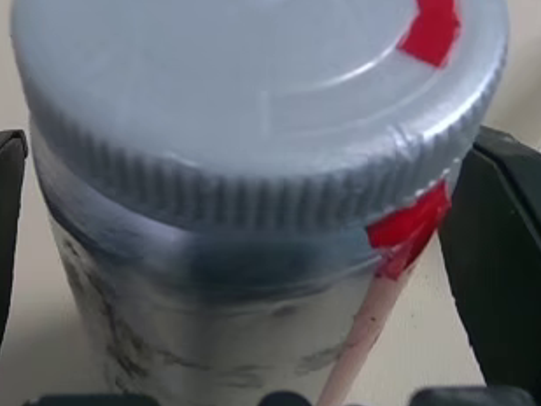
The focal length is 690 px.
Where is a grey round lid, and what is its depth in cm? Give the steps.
Pixel: (259, 44)
Edges: (14, 45), (505, 45)
Apparent span = 505 - 14 = 491 px
Actual span ≈ 4.5 cm
Distance from the camera = focal length × actual span / apparent span = 690 × 4.5 / 491 = 6.3 cm
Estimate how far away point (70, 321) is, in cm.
16.0
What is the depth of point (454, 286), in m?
0.11
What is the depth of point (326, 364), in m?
0.08
